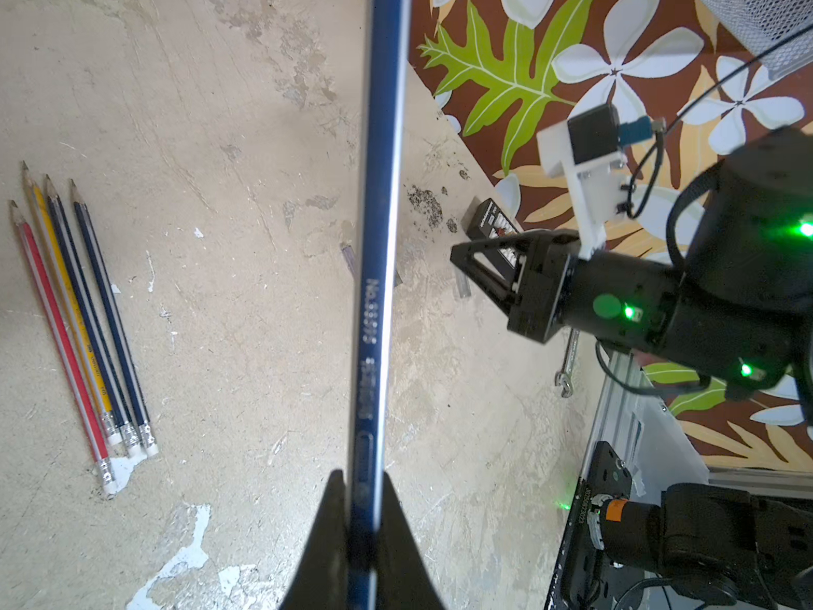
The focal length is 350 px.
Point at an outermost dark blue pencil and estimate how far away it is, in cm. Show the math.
Position in the image: (140, 414)
Edges: (73, 182), (151, 455)
Apparent span = sqrt((151 - 73)^2 + (455 - 182)^2) = 284 px
True span ≈ 18.7 cm
Depth = focal length * true span / apparent span = 350 * 18.7 / 284 = 23.0 cm
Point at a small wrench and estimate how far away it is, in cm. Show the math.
Position in the image: (562, 379)
Edges: (562, 397), (568, 337)
Apparent span = sqrt((568 - 562)^2 + (397 - 337)^2) = 60 px
True span ≈ 8.9 cm
Depth = focal length * true span / apparent span = 350 * 8.9 / 60 = 51.9 cm
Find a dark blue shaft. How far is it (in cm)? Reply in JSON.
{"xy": [372, 269], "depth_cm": 6.1}
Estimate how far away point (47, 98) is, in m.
0.258
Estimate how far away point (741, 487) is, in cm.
57.4
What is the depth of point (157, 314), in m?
0.253
